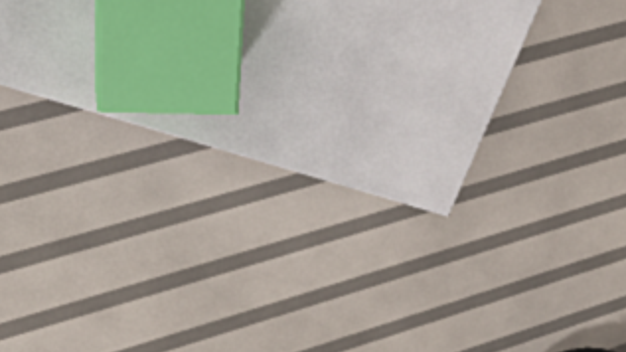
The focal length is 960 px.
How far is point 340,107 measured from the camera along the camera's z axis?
1.045 ft

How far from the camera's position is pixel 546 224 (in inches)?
15.60

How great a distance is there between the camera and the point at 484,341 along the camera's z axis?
16.11 inches

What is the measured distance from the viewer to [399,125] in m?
0.325

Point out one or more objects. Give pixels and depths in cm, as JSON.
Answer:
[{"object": "block", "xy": [168, 24], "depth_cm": 26.4}]

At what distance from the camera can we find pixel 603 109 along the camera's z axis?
38.4cm
